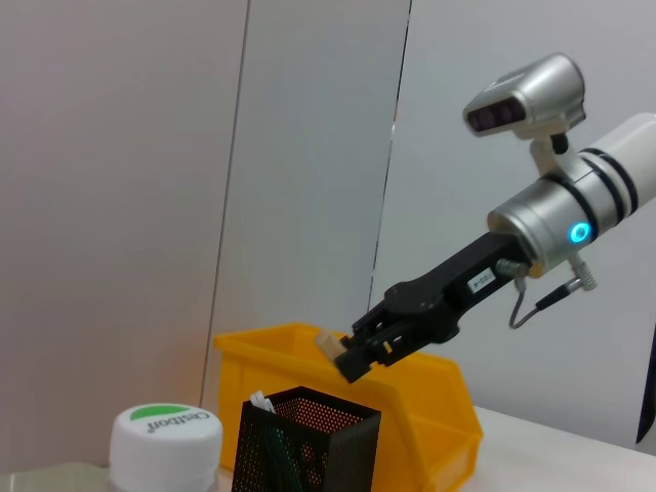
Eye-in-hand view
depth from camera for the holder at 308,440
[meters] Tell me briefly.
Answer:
From the viewpoint of this photo, the holder at 308,440 is 0.393 meters away.
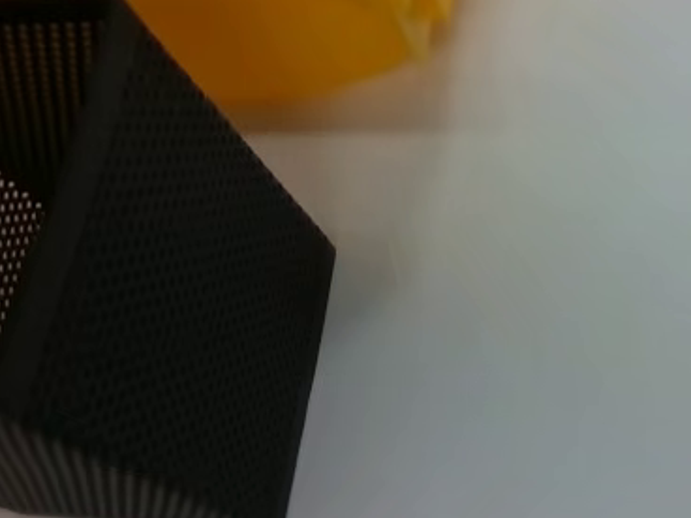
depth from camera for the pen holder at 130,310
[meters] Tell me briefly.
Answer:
From the viewpoint of this photo, the pen holder at 130,310 is 0.197 meters away.
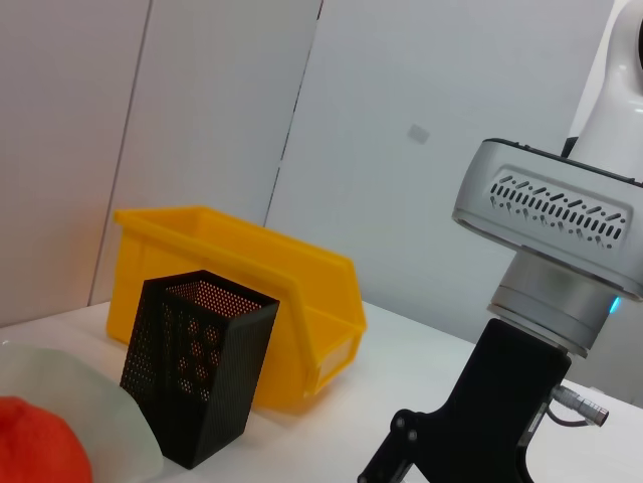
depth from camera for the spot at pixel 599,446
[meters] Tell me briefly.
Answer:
From the viewpoint of this photo, the spot at pixel 599,446 is 0.638 meters away.
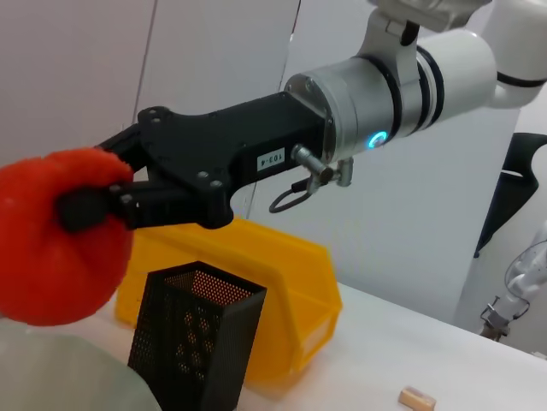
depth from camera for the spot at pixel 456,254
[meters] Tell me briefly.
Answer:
From the viewpoint of this photo, the spot at pixel 456,254 is 0.891 meters away.
